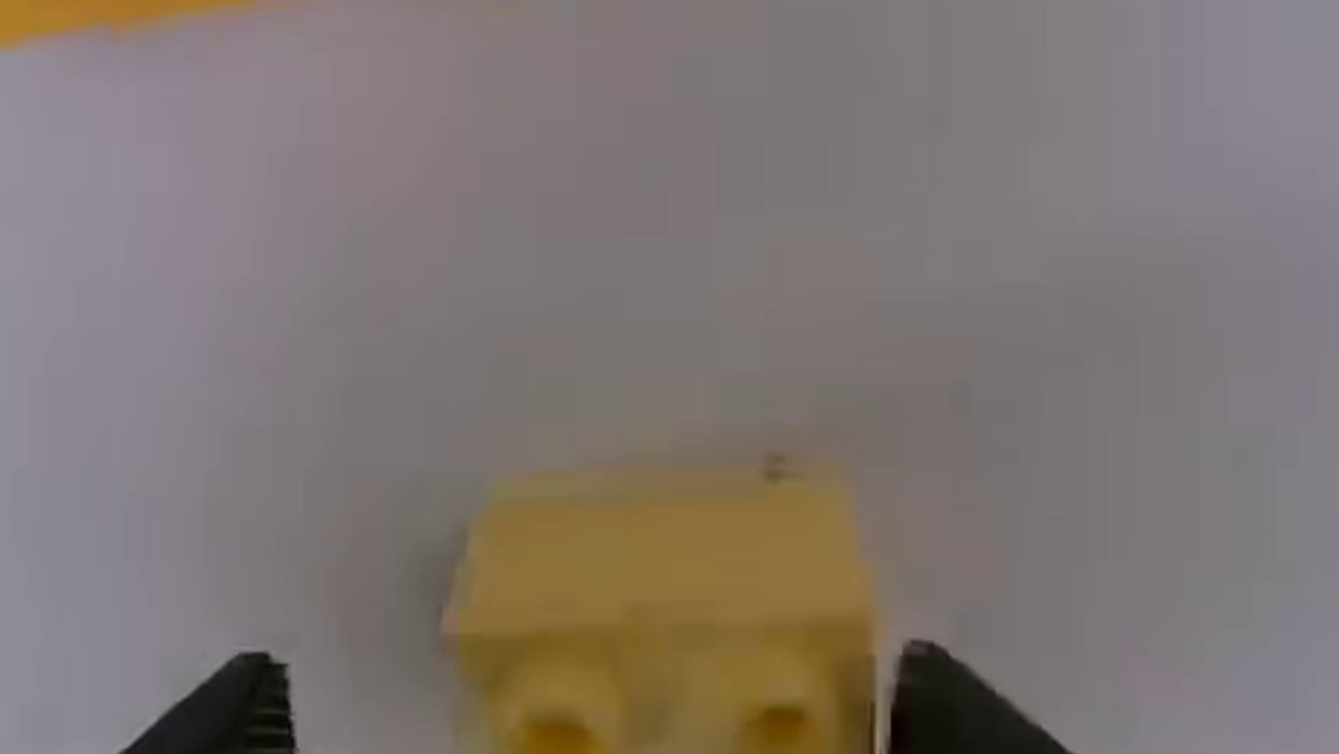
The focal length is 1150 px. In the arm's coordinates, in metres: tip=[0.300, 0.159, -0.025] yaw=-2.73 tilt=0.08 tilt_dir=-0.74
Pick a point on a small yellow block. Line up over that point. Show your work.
Small yellow block: at (668, 592)
Spot straight below the gripper: (588, 714)
Error right in the image ≈ 0.006 m
Error up in the image ≈ 0.015 m
Image right, in the arm's axes = (cos(yaw), sin(yaw)) = (cos(-2.73), sin(-2.73)) = (-0.916, -0.400)
Image up, in the arm's axes = (-sin(yaw), cos(yaw)) = (0.400, -0.916)
Move = error right × image right + error up × image up = 0.006 × (-0.916, -0.400) + 0.015 × (0.400, -0.916) = (0.001, -0.016) m
New position = tip + move = (0.300, 0.159) + (0.001, -0.016) = (0.301, 0.143) m
Length of the move = √(0.001² + (-0.016)²) = 0.016 m
Lined up already (within 0.02 m)? 0.016 < 0.02, so yes
